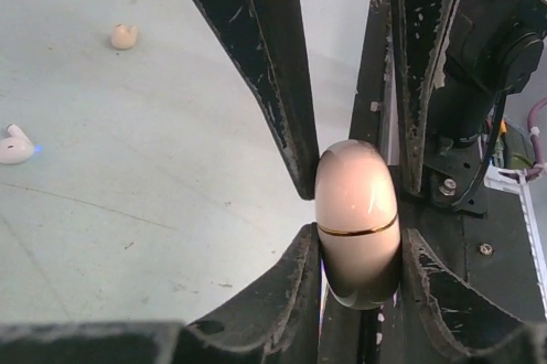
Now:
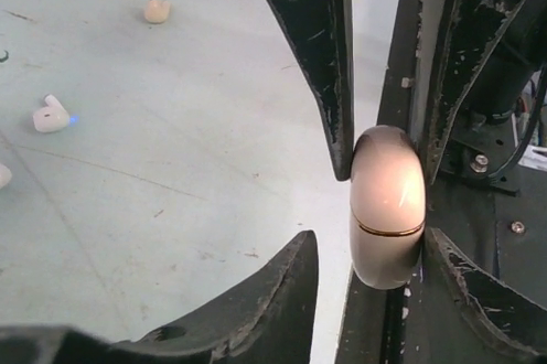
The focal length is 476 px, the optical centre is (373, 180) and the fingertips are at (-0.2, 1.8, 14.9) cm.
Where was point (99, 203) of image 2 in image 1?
[67, 236]
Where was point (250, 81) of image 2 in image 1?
[220, 107]
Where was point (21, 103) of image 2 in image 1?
out of view
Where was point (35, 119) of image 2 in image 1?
out of view
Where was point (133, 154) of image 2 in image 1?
[102, 185]
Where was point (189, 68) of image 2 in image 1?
[157, 95]
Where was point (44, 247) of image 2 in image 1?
[8, 284]
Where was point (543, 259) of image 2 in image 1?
[511, 280]
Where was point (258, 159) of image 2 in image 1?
[230, 187]
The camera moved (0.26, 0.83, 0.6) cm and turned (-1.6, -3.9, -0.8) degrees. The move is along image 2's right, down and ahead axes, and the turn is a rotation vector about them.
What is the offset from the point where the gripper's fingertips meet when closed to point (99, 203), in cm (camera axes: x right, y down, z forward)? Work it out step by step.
In image 1: (67, 236)
Lens distortion: small
Corrected for the turn = (67, 236) rotated by (1.6, 3.9, 0.8) degrees = (111, 217)
Parallax in y = 217 - 203 = 14 px
Pixels from centre = 217 - 180 = 37 px
Depth = (focal length × move down - pixels from centre × move ahead) / parallax = (476 × 0.83 - 37 × 0.6) / 14 = (395.08 - 22.2) / 14 = 372.88 / 14 = 26.6 cm
Right of the camera ≈ -15.5 cm
Down from the camera ≈ 1.3 cm
From the fingertips = (right, down, depth) - fingertips = (-15.5, 1.3, 26.6) - (-0.2, 1.8, 14.9) = (-15.3, -0.5, 11.7) cm
Between the fingers? no
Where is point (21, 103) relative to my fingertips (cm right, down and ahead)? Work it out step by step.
In image 1: out of view, so can't triangulate
Depth ≈ 28.8 cm
Right of the camera ≈ -21.6 cm
Down from the camera ≈ -4.8 cm
From the fingertips = (right, down, depth) - fingertips = (-21.6, -4.8, 28.8) - (-0.2, 1.8, 14.9) = (-21.4, -6.6, 13.9) cm
Between the fingers? no
